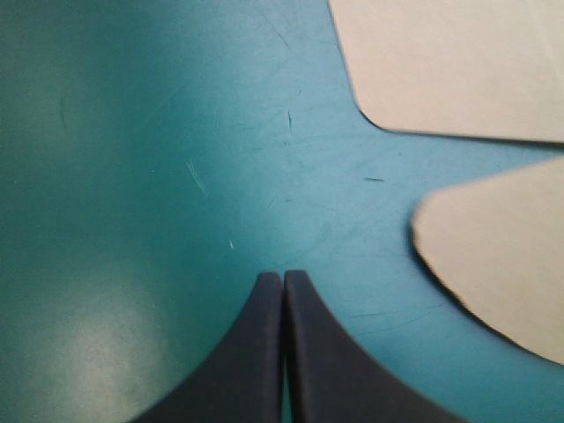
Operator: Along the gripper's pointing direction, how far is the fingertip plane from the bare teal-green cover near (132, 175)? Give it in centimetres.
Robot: About 9.3 cm
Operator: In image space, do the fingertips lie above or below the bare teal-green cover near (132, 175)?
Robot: Below
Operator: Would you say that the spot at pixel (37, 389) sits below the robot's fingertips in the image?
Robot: Yes
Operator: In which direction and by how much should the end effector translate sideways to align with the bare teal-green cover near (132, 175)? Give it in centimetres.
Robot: Left: 6.9 cm
